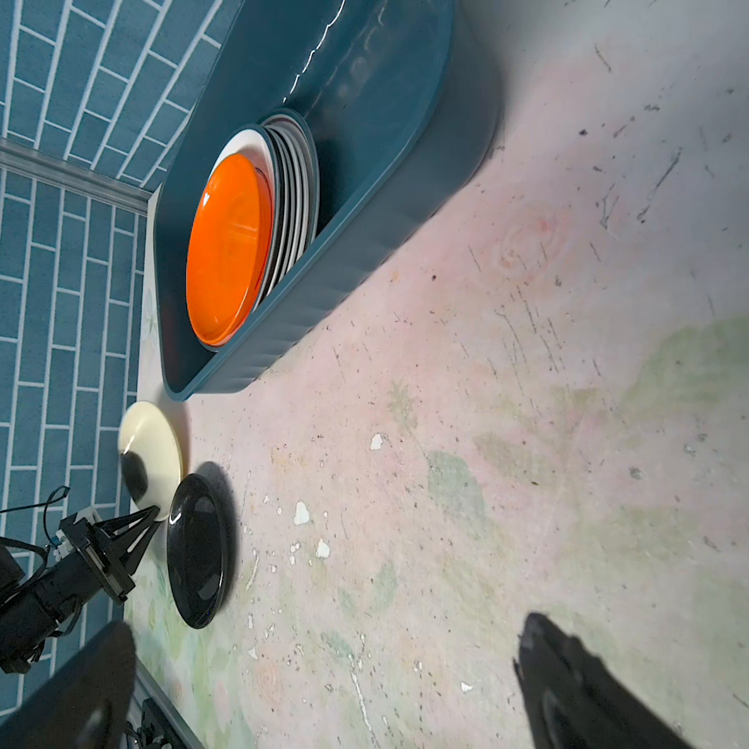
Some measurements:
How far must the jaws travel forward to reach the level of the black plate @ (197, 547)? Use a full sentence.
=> For the fingertips to be even with the black plate @ (197, 547), the arm must advance 11.5 inches.
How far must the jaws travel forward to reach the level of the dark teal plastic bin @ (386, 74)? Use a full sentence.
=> For the fingertips to be even with the dark teal plastic bin @ (386, 74), the arm must advance 12.3 inches.
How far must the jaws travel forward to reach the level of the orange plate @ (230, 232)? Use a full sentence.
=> For the fingertips to be even with the orange plate @ (230, 232), the arm must advance 13.6 inches.
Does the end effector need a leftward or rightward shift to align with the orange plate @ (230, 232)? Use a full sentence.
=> To bring the tool in line with the orange plate @ (230, 232), nudge it left.
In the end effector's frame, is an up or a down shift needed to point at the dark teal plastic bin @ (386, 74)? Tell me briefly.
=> It's up.
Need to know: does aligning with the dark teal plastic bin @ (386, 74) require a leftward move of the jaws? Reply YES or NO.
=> NO
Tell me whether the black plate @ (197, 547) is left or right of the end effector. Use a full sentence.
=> From the hand's current position, the black plate @ (197, 547) is to the left.
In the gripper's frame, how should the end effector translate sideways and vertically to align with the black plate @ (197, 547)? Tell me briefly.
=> You'd move 5.1 inches left and 10.5 inches down.
